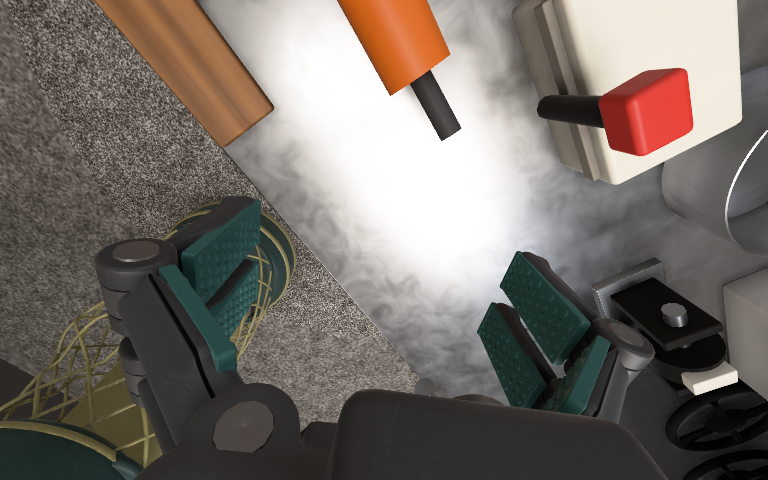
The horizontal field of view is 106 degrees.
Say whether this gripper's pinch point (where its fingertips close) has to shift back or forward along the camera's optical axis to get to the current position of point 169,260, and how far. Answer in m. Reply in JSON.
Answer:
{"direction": "back", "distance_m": 0.063}

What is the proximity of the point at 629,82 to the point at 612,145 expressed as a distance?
0.046m

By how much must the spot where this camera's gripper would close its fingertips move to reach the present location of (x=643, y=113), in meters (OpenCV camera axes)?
(0.183, -0.105, 0.068)

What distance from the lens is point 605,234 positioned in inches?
20.15

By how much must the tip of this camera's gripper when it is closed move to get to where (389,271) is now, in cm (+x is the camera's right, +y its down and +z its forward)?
(1.1, 4.3, 40.5)

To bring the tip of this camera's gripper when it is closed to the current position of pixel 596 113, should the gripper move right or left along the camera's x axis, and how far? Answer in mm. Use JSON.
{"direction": "right", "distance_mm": 184}

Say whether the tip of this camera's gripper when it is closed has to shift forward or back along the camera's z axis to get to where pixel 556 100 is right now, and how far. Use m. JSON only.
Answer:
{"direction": "forward", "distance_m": 0.174}

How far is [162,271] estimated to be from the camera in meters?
0.069

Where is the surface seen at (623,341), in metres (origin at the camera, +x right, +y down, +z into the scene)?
(0.070, 0.030, 0.084)

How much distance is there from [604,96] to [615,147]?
43mm

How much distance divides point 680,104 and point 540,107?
150 mm

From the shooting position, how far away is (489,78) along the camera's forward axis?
398 millimetres

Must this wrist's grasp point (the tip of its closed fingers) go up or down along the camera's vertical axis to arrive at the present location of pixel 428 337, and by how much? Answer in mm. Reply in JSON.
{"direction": "down", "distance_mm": 194}

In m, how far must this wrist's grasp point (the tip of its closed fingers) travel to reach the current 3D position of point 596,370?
0.085

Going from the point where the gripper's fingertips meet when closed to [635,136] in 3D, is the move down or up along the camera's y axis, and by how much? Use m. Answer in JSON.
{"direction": "up", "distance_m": 0.092}

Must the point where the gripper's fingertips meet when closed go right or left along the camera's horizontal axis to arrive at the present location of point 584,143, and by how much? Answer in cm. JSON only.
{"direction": "right", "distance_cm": 23.9}

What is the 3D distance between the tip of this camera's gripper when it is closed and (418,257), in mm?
397

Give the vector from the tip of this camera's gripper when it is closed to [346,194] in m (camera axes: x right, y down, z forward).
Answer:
(-0.061, -0.090, 0.335)

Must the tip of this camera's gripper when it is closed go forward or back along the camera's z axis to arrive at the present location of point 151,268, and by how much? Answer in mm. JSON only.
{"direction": "back", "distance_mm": 67}

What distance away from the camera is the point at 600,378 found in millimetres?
70
